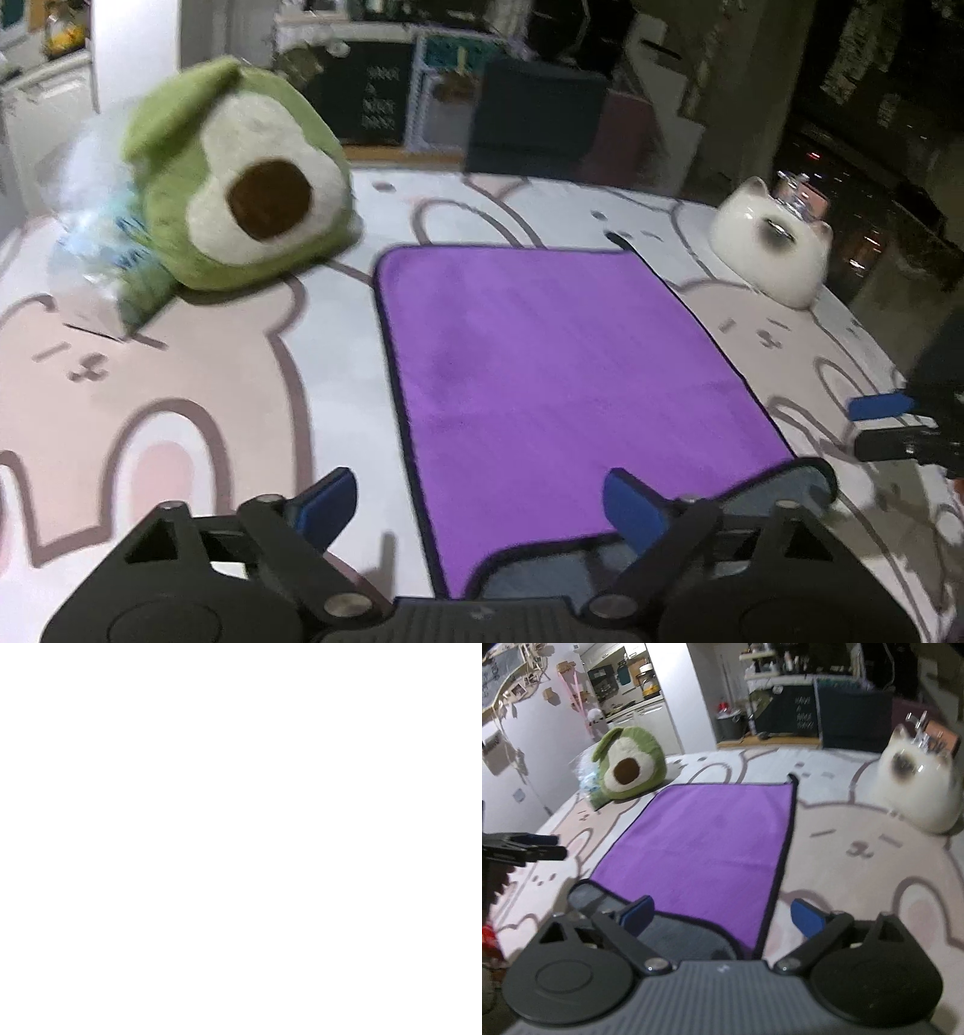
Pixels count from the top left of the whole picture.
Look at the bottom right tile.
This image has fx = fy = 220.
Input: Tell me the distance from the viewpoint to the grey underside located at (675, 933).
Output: 21.0 centimeters.
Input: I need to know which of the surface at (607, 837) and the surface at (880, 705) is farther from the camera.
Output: The surface at (880, 705).
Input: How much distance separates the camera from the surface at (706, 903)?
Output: 24.8 centimeters.
